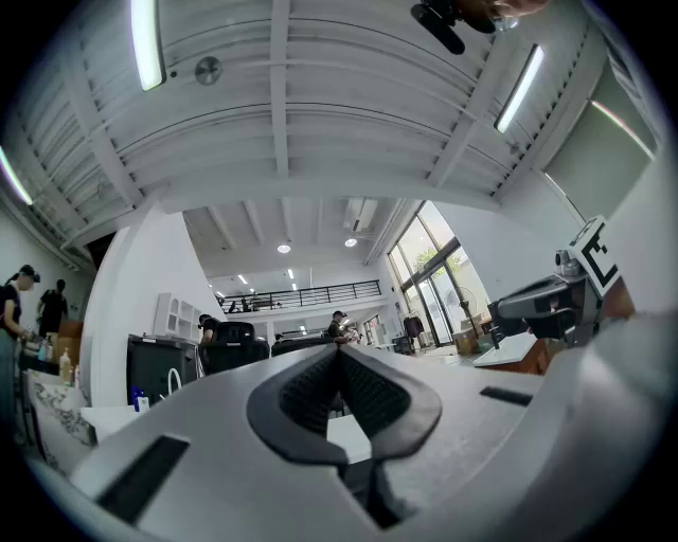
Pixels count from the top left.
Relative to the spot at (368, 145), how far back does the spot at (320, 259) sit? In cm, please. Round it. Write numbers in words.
five hundred seventy-two centimetres
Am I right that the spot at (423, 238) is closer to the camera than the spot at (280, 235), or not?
yep
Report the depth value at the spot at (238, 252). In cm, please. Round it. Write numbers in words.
six hundred eighteen centimetres
